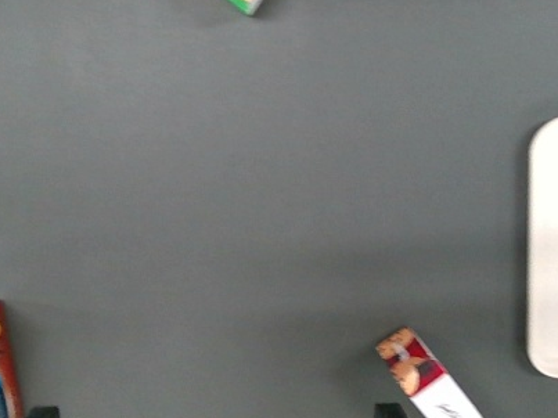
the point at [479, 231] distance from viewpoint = 21.3 in
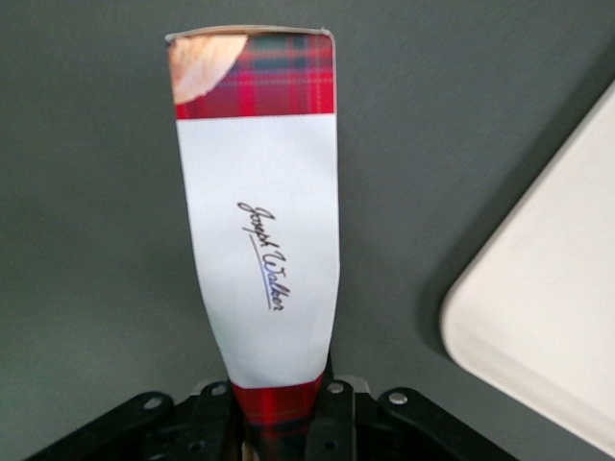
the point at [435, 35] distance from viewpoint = 6.5 in
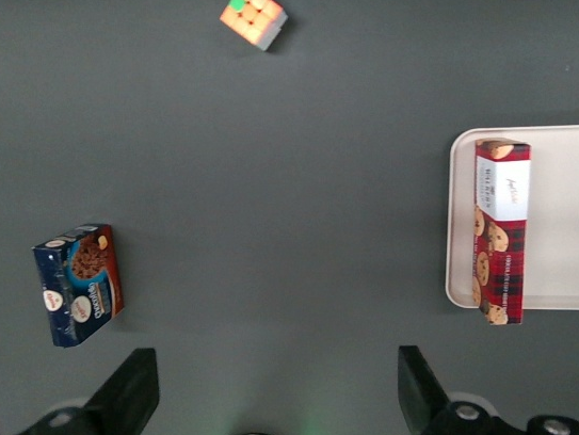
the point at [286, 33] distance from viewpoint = 22.3 in
